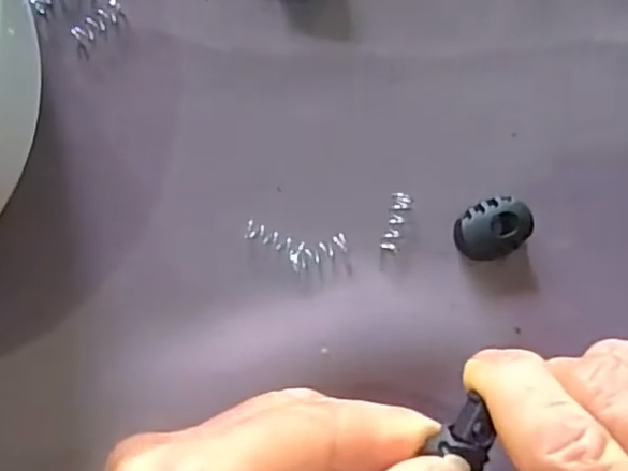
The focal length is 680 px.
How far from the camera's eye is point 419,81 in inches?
8.43

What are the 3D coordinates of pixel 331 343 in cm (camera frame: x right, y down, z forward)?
(0.5, 3.2, 20.1)

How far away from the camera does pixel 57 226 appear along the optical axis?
0.661 feet

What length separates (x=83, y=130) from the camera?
203 millimetres

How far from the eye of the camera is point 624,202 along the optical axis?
0.21 metres

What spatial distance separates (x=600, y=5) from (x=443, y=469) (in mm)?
151

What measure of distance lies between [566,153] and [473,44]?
0.145ft

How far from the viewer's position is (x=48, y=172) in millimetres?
201

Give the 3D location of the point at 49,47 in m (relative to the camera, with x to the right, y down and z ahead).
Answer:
(-0.082, -0.058, 0.205)

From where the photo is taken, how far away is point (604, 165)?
8.45 inches

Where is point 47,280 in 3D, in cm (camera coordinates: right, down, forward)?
(-8.0, 1.4, 20.1)

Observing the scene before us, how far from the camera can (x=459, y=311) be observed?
0.678 ft

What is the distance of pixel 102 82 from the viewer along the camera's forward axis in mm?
207

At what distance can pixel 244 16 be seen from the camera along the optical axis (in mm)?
210

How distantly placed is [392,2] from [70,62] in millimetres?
103

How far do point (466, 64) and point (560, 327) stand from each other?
85mm

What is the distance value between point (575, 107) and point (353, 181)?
73mm

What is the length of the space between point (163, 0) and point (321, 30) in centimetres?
5.1
